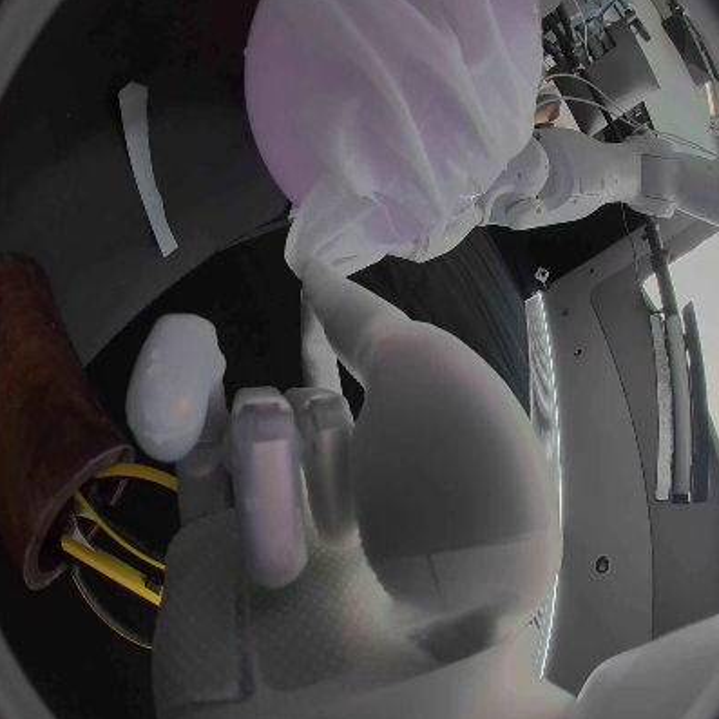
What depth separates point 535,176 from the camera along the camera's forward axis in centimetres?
22.5

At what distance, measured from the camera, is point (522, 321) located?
1.970 metres

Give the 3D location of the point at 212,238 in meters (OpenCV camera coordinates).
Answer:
(-0.155, -0.103, 0.221)

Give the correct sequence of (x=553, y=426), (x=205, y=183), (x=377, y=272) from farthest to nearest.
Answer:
1. (x=553, y=426)
2. (x=377, y=272)
3. (x=205, y=183)

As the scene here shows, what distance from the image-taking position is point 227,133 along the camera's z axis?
14.3 centimetres

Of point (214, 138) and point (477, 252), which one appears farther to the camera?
point (477, 252)

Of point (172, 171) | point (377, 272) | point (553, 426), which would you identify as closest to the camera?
point (172, 171)

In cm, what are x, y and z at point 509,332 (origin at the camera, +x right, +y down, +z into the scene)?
(113.5, -16.8, 163.8)

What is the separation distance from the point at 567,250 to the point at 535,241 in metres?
0.359

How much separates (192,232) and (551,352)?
2.287 m

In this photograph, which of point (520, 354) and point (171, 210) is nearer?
point (171, 210)

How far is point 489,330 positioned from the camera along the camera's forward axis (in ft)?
4.565

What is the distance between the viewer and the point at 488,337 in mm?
1340

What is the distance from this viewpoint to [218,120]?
0.127 metres

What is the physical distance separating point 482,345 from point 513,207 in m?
1.114

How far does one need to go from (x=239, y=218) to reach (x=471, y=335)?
1.215 metres

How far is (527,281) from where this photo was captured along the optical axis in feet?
7.184

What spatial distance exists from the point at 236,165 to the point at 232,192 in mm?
27

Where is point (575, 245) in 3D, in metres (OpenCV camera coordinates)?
(2.113, -0.913, 1.747)

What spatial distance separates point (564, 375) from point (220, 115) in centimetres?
211.0

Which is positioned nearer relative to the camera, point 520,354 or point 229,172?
point 229,172

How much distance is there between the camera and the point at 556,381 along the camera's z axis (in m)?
1.483

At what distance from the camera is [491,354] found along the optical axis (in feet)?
4.300
